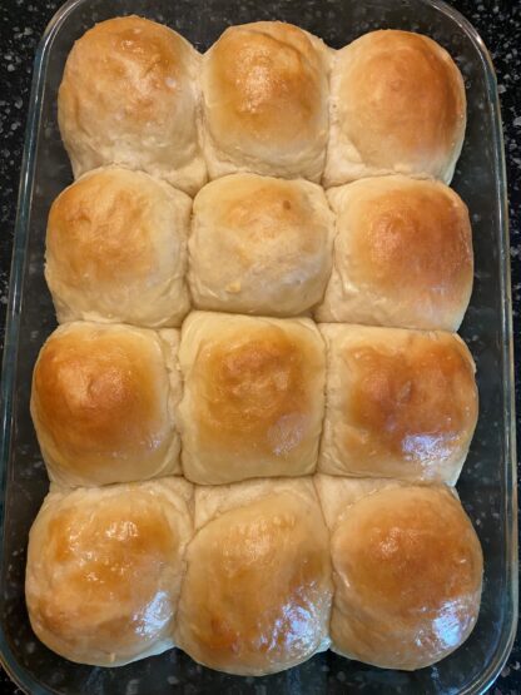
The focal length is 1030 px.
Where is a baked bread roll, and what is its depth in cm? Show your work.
Location: (256, 579)
Opposite edges: (243, 674), (271, 481)
Apparent size = √((271 − 243)² + (674 − 481)²) = 195 px
Real size ≈ 8.7 cm
Depth = focal length × real size ÷ apparent size = 1030 × 8.7 ÷ 195 = 46.0 cm
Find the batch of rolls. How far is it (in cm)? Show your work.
Location: (257, 352)
Opposite edges: (252, 673), (262, 21)
Apparent size = √((262 − 252)² + (673 − 21)²) = 652 px
Real size ≈ 29.8 cm
Depth = focal length × real size ÷ apparent size = 1030 × 29.8 ÷ 652 = 47.1 cm
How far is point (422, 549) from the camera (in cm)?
46.5
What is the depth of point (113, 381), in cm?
45.2
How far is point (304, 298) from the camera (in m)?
0.482
